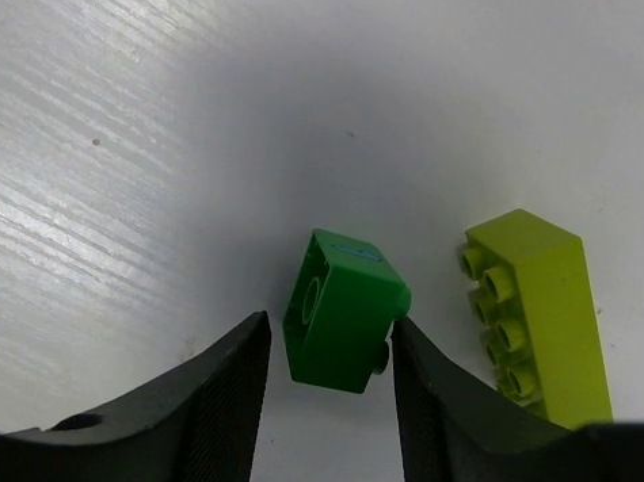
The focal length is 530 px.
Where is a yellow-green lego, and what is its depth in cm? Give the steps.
Pixel: (528, 263)
Endpoints: (490, 329), (594, 309)
Size in the image = sqrt((594 - 490)^2 + (329 - 309)^2) = 106 px
Actual size ≈ 2.7 cm
Depth = focal length * actual size / size in the image = 530 * 2.7 / 106 = 13.5 cm
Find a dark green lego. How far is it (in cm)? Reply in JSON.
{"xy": [349, 297], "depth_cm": 12.4}
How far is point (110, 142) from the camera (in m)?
0.130
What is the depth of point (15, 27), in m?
0.119
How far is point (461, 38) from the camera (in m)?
0.136
